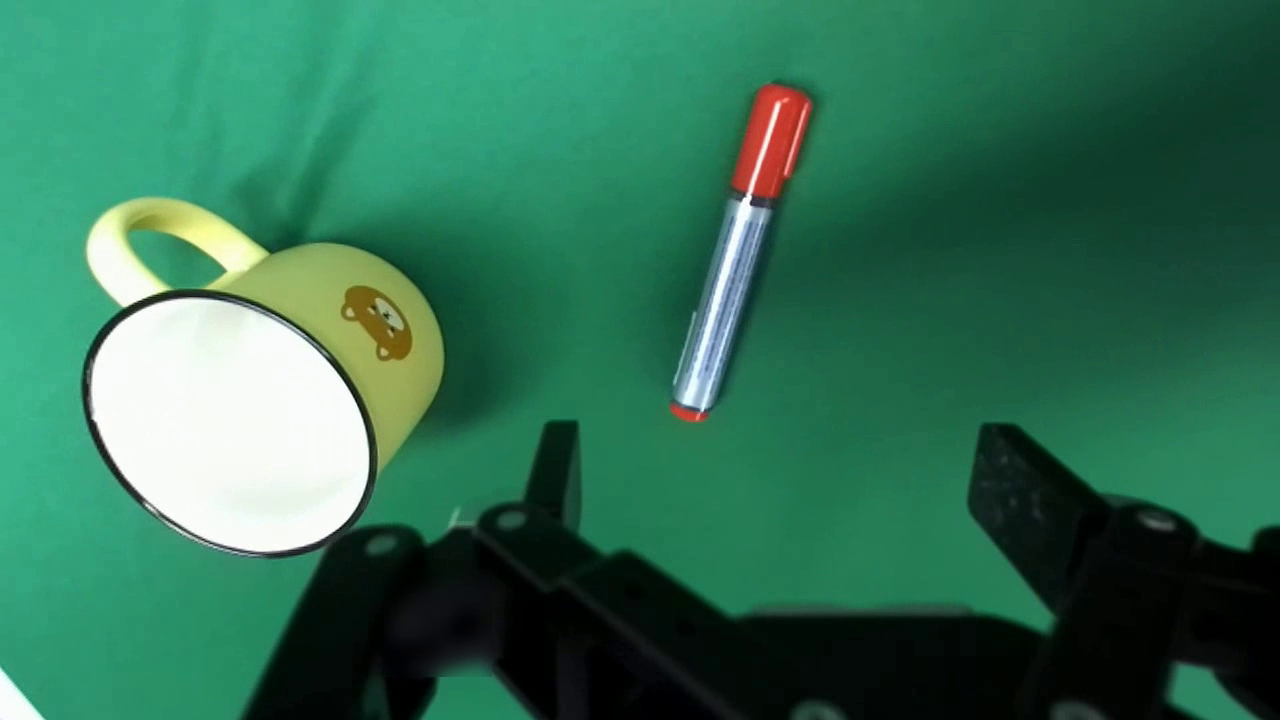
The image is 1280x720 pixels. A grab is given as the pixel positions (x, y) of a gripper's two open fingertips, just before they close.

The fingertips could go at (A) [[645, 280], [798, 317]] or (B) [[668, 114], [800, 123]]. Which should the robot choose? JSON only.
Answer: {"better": "A", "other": "off_balance"}

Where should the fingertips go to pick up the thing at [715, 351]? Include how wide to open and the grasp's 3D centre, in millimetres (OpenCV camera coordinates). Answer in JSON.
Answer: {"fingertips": [[682, 250], [783, 276]], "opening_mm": 39, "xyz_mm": [34, -38, 278]}

